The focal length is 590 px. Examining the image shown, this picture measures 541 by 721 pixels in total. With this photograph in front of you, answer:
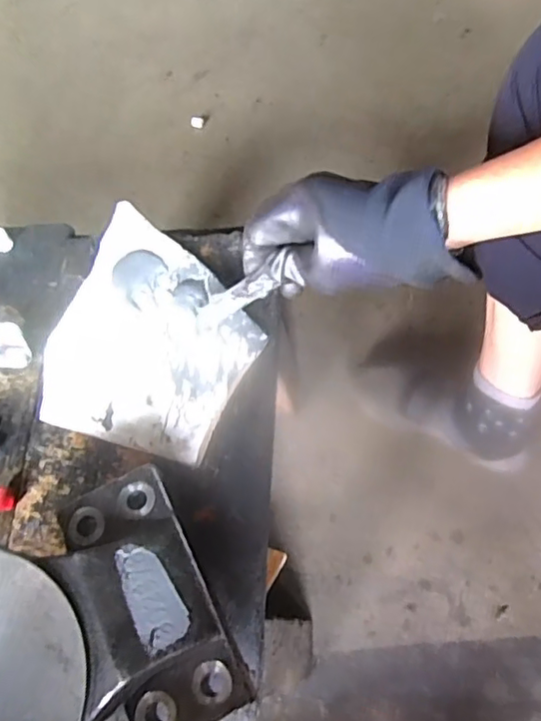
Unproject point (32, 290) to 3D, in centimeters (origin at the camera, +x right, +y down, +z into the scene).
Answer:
(-17.8, -5.0, 47.1)

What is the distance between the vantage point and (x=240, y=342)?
41.7 centimetres

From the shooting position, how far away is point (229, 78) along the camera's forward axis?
95.5 centimetres

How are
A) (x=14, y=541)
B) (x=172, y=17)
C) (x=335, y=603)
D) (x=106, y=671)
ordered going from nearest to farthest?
(x=106, y=671) < (x=14, y=541) < (x=335, y=603) < (x=172, y=17)

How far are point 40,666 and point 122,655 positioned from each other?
0.04m

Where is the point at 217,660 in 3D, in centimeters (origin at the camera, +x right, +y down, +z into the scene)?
(-2.7, 15.5, 29.3)

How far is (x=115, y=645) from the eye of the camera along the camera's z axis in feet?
0.94

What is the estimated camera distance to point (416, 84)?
2.990 feet

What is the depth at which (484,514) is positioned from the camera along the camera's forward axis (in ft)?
2.17

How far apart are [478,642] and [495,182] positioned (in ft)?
1.61

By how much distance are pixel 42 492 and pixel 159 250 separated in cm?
19.1

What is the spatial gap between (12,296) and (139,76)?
631 mm

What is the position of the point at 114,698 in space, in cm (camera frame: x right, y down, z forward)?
(-7.5, 16.3, 27.6)

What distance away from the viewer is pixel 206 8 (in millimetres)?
1040

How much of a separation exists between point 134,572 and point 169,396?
132 mm

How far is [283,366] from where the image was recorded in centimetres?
69.1

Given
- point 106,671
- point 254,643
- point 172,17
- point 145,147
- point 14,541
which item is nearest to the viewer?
point 106,671

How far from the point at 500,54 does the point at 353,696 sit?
0.91m

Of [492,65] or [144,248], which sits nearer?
[144,248]

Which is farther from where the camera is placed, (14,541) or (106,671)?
(14,541)

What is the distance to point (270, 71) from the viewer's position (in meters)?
0.96

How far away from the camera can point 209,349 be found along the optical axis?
41.7cm

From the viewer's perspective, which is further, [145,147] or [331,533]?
[145,147]
